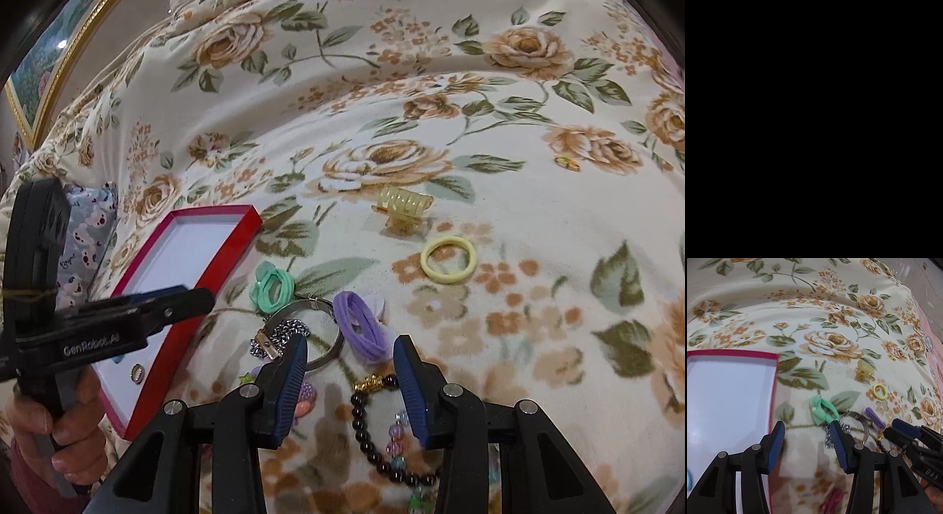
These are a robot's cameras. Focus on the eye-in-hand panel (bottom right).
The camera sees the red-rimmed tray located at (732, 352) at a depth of 171mm.
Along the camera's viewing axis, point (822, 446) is 152mm out.
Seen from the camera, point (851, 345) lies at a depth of 295mm.
